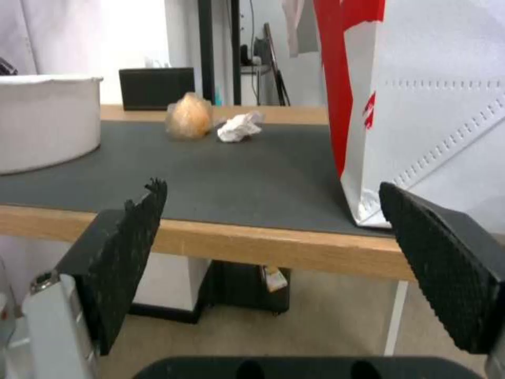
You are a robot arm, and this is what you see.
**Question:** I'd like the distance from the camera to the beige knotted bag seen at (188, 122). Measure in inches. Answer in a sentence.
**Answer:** The estimated depth of the beige knotted bag seen at (188, 122) from the camera is 19.1 inches.

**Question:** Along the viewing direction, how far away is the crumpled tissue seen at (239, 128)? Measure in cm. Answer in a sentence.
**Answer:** The camera is separated from the crumpled tissue seen at (239, 128) by 46.5 centimetres.

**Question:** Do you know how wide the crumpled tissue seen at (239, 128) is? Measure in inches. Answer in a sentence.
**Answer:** Measured across, the crumpled tissue seen at (239, 128) comes to 1.7 inches.

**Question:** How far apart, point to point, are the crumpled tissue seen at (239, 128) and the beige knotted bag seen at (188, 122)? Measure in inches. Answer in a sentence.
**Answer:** The crumpled tissue seen at (239, 128) and the beige knotted bag seen at (188, 122) are 4.0 inches apart.

